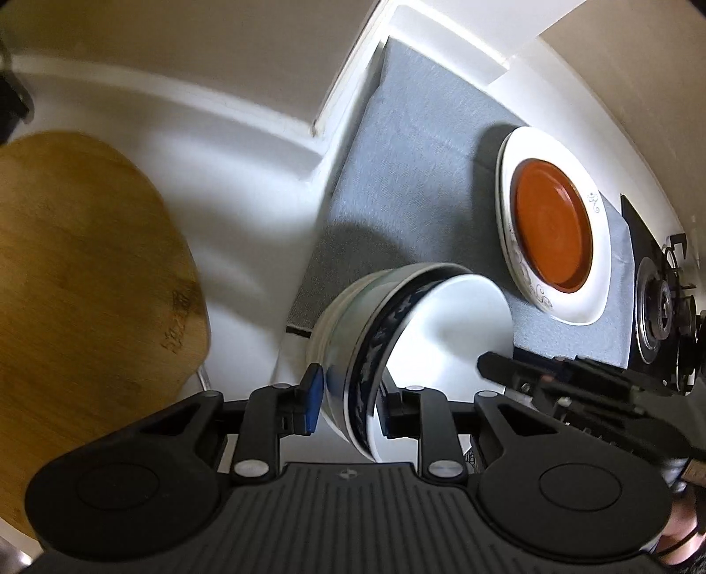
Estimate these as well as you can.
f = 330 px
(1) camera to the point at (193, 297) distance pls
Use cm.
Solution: It's roughly 19.1cm from the lens.
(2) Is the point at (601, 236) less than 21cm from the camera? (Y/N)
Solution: N
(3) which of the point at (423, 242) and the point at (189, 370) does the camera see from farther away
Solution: The point at (423, 242) is further.
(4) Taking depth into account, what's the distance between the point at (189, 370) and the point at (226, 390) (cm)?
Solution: Somewhere around 2.9cm.
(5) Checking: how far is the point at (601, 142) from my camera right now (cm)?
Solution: I'd estimate 42.1cm.
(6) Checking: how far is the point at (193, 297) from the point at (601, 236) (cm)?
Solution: Straight line: 44.7cm.
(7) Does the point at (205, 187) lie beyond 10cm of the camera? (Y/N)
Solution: Y
